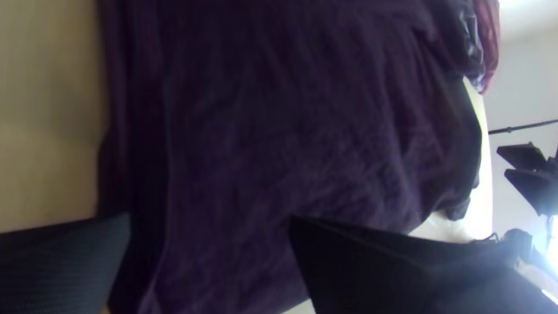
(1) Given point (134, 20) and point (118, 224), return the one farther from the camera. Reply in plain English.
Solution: Point (134, 20), it's more distant.
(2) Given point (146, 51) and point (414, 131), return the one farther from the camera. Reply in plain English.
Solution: Point (414, 131), it's more distant.
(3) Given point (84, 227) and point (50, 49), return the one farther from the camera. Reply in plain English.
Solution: Point (50, 49), it's more distant.
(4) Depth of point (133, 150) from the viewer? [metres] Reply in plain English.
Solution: It's about 0.137m away.
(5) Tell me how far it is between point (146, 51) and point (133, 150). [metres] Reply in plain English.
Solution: ~0.053m
